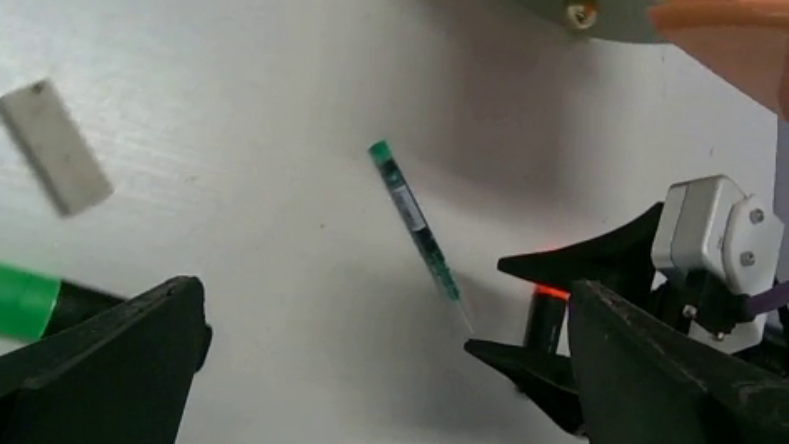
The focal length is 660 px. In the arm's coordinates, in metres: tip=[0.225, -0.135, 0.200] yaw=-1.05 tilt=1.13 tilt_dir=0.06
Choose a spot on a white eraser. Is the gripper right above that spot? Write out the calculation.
White eraser: at (35, 114)
Going straight down, the gripper lands at: (100, 277)
Error right in the picture ≈ -0.031 m
Error up in the picture ≈ 0.067 m
Picture right, in the arm's axes = (cos(yaw), sin(yaw)) = (cos(-1.05), sin(-1.05)) = (0.498, -0.867)
Picture up, in the arm's axes = (-sin(yaw), cos(yaw)) = (0.867, 0.498)
Move = error right × picture right + error up × picture up = -0.031 × (0.498, -0.867) + 0.067 × (0.867, 0.498) = (0.043, 0.060) m
Goal = tip + move = (0.225, -0.135) + (0.043, 0.060) = (0.268, -0.075) m
Distance to move = √(0.043² + 0.060²) = 0.074 m
Lined up (within 0.02 m)? 0.074 ≥ 0.02, so no
